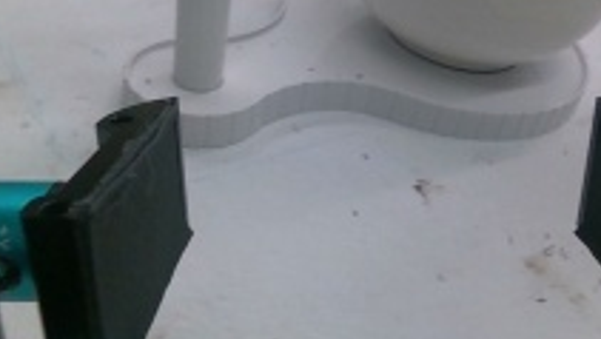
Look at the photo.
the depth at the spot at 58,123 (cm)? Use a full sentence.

The camera sees the spot at 58,123 at a depth of 24 cm.

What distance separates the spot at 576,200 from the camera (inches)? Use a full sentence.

Relative to the camera, the spot at 576,200 sits at a depth of 10 in.

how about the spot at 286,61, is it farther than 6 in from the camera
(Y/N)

Y

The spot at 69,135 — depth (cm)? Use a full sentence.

The camera is separated from the spot at 69,135 by 24 cm.

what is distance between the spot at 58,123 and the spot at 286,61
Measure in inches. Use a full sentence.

Between the spot at 58,123 and the spot at 286,61, the distance is 4 in.

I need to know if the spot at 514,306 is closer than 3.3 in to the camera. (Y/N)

N

